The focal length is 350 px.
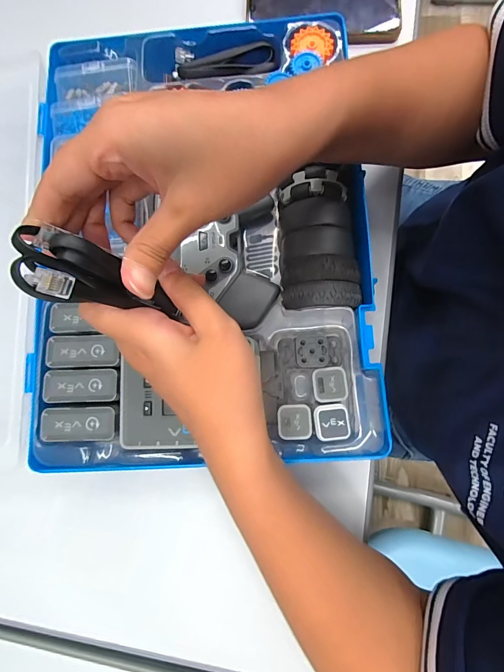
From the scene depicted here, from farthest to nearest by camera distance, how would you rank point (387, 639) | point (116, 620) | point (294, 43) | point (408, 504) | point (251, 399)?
point (408, 504)
point (116, 620)
point (294, 43)
point (387, 639)
point (251, 399)

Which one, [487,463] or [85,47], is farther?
[85,47]

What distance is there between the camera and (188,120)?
0.439ft

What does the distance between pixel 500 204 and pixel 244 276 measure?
18.0cm

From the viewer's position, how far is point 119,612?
0.32 m

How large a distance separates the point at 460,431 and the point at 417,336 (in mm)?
89

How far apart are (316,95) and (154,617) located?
1.343 ft

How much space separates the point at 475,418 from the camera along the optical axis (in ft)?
0.73

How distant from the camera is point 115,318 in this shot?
0.19 metres

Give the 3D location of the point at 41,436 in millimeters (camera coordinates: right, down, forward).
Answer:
(-151, 71, 258)

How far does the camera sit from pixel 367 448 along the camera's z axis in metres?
0.24

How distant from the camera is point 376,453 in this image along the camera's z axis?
0.785 feet

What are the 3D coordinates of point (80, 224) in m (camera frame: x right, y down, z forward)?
(-0.092, -0.061, 0.186)

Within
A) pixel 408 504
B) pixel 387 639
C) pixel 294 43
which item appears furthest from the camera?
pixel 408 504

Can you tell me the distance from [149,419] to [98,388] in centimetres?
4.4

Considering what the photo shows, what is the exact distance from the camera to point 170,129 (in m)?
0.13

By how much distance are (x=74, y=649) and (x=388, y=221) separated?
0.46m

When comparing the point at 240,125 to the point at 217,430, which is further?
the point at 217,430

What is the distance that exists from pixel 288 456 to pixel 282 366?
6.7 cm

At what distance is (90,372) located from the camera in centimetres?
26.3

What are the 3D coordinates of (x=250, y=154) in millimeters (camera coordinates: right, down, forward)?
(0, -78, 144)

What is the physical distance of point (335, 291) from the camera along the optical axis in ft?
0.83

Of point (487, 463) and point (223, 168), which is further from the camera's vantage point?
point (487, 463)
